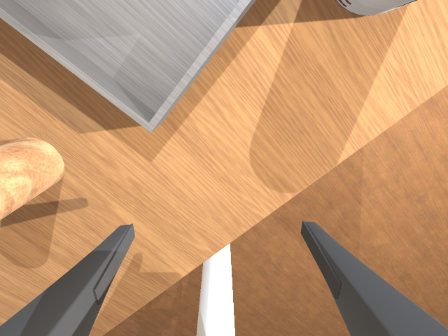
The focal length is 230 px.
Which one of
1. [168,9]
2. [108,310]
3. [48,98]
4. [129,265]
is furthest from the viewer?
[108,310]

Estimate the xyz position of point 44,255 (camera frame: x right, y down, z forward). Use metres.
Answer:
(-0.174, 0.084, 0.222)

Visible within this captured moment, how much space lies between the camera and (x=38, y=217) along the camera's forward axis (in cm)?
20.6

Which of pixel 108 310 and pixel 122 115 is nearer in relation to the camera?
pixel 122 115

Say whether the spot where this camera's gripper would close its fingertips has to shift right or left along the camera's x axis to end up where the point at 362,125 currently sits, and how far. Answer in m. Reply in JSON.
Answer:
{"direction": "right", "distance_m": 0.110}

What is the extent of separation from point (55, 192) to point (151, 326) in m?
1.560

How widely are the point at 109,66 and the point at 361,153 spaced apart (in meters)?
1.073

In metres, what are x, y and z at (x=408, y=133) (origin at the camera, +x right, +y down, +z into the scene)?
(0.772, -0.145, 0.960)

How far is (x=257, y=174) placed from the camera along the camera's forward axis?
19.2cm

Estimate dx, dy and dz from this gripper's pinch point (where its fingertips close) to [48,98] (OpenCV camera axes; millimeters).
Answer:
(-125, -82, 47)

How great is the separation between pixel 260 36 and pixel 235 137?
71mm

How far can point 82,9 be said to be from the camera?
144 millimetres

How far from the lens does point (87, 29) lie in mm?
148

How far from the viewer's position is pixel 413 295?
1.332 meters

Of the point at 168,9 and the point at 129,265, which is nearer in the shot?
the point at 168,9

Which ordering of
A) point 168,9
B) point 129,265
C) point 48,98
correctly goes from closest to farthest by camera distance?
point 168,9 < point 48,98 < point 129,265

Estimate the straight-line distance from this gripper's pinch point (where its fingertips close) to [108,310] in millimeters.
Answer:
221

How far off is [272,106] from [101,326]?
301 mm

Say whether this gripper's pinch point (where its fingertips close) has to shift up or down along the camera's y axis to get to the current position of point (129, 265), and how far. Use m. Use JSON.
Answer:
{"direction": "down", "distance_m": 0.065}

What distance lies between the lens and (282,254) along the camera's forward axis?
1.199m

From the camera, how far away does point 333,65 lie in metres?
0.161

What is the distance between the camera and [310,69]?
0.531 feet

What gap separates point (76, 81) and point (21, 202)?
0.089 m

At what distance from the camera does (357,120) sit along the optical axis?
176mm

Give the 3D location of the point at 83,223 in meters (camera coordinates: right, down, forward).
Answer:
(-0.128, 0.050, 0.209)

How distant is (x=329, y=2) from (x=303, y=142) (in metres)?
0.093
